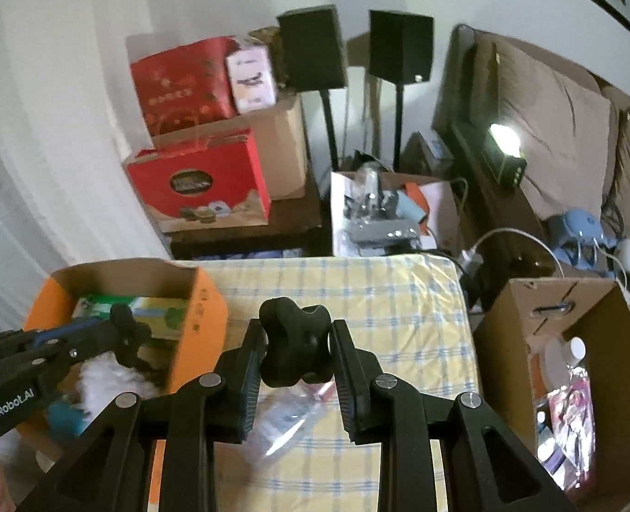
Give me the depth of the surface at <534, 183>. 589 mm
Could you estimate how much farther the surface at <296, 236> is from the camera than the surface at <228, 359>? 600 mm
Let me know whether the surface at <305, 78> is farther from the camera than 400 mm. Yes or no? yes
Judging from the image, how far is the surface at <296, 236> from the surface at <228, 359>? 606 mm
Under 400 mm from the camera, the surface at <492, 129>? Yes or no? no
